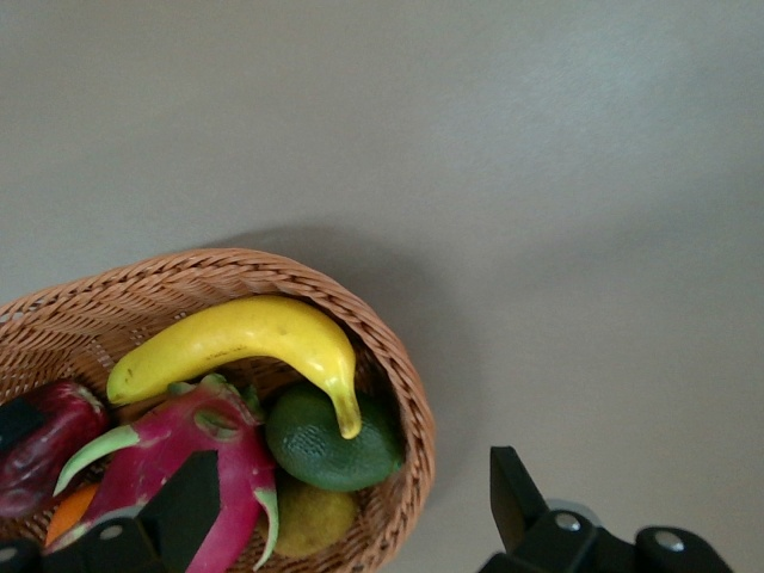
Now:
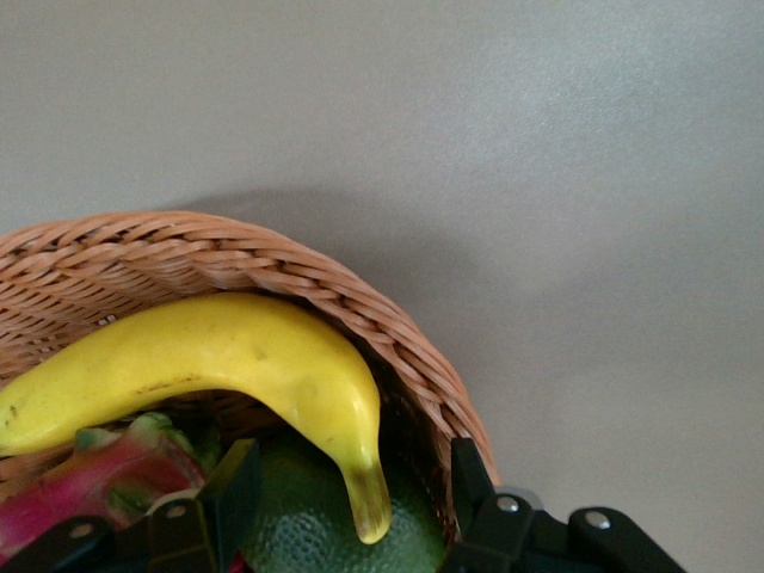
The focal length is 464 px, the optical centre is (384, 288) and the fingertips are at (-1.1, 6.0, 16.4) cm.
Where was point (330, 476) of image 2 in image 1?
[325, 403]
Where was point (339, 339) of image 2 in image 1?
[329, 321]
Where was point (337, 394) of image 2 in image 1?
[328, 354]
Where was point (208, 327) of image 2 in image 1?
[250, 317]
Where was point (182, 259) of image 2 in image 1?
[234, 276]
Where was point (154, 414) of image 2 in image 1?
[216, 374]
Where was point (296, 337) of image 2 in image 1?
[303, 320]
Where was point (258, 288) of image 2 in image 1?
[280, 292]
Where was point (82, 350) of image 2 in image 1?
[172, 333]
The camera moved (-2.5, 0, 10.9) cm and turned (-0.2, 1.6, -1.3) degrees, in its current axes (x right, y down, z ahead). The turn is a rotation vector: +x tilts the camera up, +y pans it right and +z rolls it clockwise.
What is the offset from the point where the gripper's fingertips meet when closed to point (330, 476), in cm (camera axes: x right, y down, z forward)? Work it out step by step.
In image 1: (325, 403)
Lens distortion: small
Corrected for the turn = (325, 403) rotated by (0.2, -1.6, 1.3) degrees = (309, 400)
Shift in y = 400 - 476 = -76 px
Pixels from centre = 400 - 288 = 112 px
Depth = (focal length * move down - pixels from centre * move ahead) / shift = (464 * 0 - 112 * 10.9) / (-76) = (0 - 1220.8) / (-76) = -1220.8 / (-76) = 16.1 cm
Right of the camera = (x - centre x) * depth / focal length = (330 - 384) * 16.1 / 464 = -1.9 cm
Down from the camera = (y - centre y) * depth / focal length = (476 - 288) * 16.1 / 464 = 6.5 cm
From the fingertips = (right, down, depth) - fingertips = (-1.9, 6.5, 16.1) - (-1.1, 6.0, 16.4) = (-0.8, 0.5, -0.3) cm
Between the fingers? yes
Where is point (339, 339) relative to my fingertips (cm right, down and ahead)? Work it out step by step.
In image 1: (329, 321)
Lens distortion: small
Corrected for the turn = (329, 321) rotated by (0.2, -1.6, 1.3) degrees = (315, 318)
Shift in x = 315 - 339 = -24 px
Pixels from centre = 315 - 384 = -69 px
Depth = (focal length * move right - pixels from centre * move ahead) / shift = (464 * (-2.5) - (-69) * 10.9) / (-24) = (-1160 - (-752.1)) / (-24) = -407.9 / (-24) = 17.0 cm
Right of the camera = (x - centre x) * depth / focal length = (339 - 384) * 17.0 / 464 = -1.6 cm
Down from the camera = (y - centre y) * depth / focal length = (339 - 288) * 17.0 / 464 = 1.9 cm
From the fingertips = (right, down, depth) - fingertips = (-1.6, 1.9, 17.0) - (-1.1, 6.0, 16.4) = (-0.5, -4.1, 0.6) cm
Between the fingers? no
